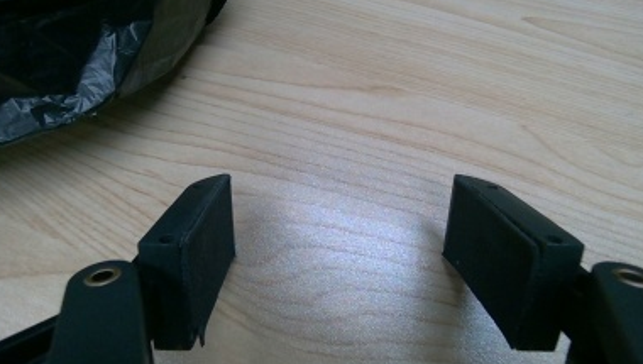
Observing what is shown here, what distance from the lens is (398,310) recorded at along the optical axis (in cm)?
10.5

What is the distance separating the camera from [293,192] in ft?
0.40

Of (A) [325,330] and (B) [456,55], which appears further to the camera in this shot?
(B) [456,55]

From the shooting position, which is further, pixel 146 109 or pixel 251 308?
pixel 146 109

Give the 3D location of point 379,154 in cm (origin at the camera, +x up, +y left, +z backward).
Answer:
(1.0, -2.0, -13.0)

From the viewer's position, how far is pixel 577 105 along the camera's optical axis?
14.4 centimetres

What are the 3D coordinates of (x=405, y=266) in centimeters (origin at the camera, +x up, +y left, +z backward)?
(-2.5, -2.5, -11.1)

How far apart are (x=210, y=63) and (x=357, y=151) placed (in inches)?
2.81

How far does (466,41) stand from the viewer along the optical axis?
15.9cm

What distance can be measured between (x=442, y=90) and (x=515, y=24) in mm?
57

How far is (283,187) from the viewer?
0.12 metres

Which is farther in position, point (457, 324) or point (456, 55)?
point (456, 55)

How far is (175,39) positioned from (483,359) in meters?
0.13

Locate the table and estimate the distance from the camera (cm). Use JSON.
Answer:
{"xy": [459, 82], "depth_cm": 14.7}

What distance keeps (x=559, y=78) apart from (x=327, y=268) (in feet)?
0.40

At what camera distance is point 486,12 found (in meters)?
0.17

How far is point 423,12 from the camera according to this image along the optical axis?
0.17 meters

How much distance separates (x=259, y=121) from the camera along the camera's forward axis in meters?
0.14
